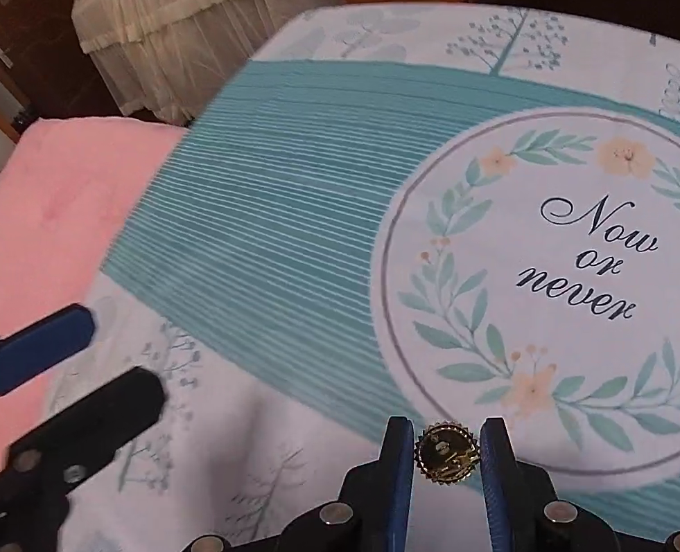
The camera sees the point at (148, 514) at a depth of 19.0 cm.
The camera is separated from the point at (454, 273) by 18.3 cm.
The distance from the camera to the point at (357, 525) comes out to 7.1 cm.
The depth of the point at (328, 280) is 20.7 cm.
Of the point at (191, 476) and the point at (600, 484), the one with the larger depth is the point at (191, 476).
